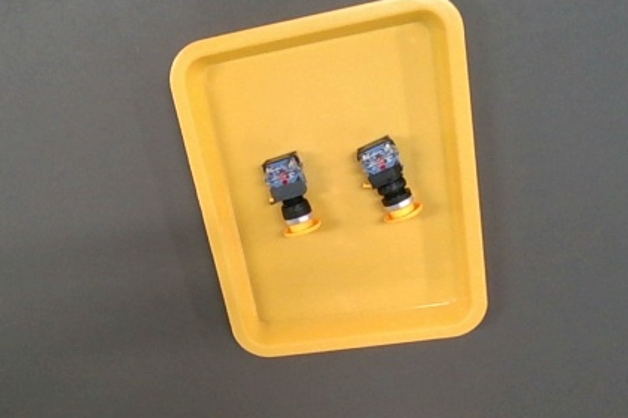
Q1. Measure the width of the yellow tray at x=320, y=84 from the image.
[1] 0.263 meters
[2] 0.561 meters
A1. [1] 0.263 meters

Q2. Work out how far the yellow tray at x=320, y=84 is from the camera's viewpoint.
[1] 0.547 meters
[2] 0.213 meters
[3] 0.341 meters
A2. [1] 0.547 meters

